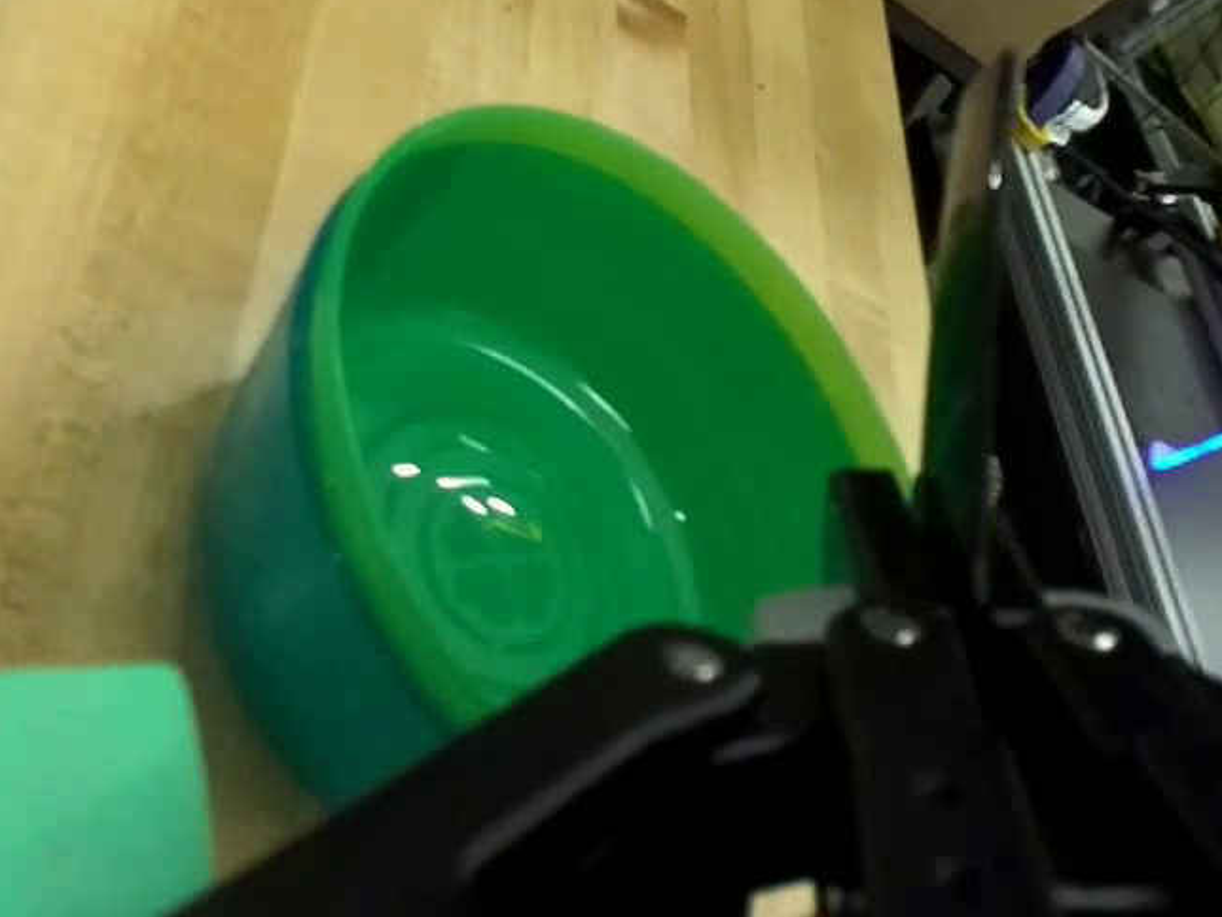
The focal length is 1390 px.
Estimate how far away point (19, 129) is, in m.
0.230
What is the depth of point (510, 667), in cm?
22.9
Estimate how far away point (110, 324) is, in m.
0.224
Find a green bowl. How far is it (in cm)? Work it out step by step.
Location: (550, 419)
Edge pixels: (201, 571), (791, 276)
Span in the image = sqrt((791 - 201)^2 + (571 - 276)^2) = 660 px
Physical span: about 11.4 cm
Depth = focal length * physical span / span in the image = 1390 * 11.4 / 660 = 24.0 cm
